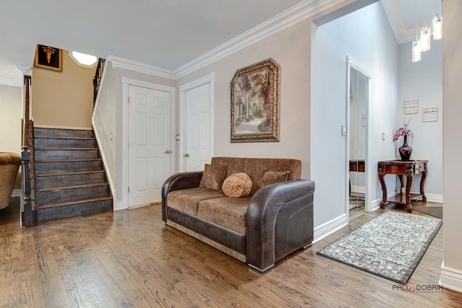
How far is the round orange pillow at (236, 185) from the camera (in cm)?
253.1
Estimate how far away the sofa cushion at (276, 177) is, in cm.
237.7
